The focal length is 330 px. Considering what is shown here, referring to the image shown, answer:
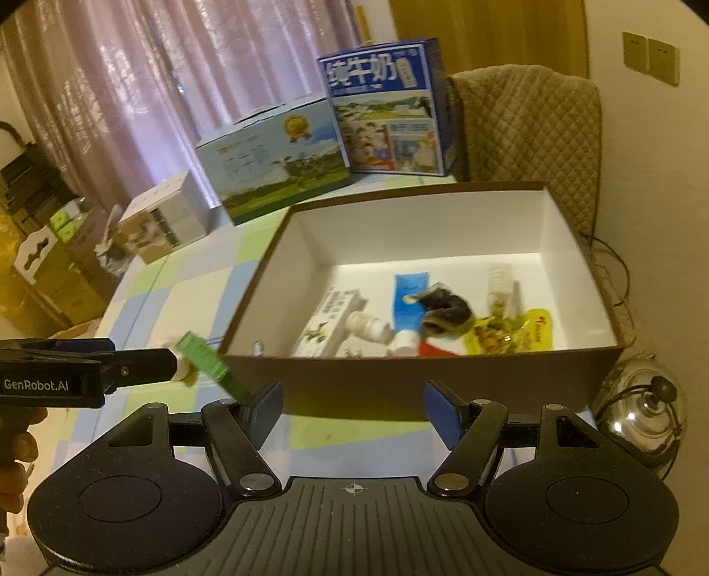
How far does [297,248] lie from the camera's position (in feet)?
1.471

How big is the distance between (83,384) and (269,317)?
268mm

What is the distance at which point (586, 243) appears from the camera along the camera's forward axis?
2.589 ft

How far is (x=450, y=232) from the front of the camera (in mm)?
426

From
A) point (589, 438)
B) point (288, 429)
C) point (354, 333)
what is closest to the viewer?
point (589, 438)

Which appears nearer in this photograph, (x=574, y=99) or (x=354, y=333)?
(x=354, y=333)

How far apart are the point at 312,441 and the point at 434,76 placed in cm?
58.5

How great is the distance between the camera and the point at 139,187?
59.09 inches

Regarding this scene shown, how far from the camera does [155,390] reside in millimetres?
416

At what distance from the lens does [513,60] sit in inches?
22.39

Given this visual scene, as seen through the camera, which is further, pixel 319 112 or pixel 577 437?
pixel 319 112

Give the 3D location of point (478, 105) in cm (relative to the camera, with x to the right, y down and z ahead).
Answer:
(26.5, -39.5, 60.2)

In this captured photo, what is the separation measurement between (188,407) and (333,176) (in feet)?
1.674

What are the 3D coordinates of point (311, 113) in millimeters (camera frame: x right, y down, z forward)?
(-80, -329, 560)

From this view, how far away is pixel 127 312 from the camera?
1.897ft

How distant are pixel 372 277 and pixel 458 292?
12.3cm

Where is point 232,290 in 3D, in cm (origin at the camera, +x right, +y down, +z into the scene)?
(-20.4, 0.2, 53.3)

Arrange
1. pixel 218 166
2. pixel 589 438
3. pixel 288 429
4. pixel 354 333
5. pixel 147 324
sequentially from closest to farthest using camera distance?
1. pixel 589 438
2. pixel 288 429
3. pixel 354 333
4. pixel 147 324
5. pixel 218 166

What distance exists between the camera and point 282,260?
40.5 centimetres

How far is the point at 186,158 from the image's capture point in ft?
4.778

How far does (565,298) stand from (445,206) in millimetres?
184

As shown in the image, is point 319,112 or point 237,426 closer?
point 237,426

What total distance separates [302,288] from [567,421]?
40.4 centimetres
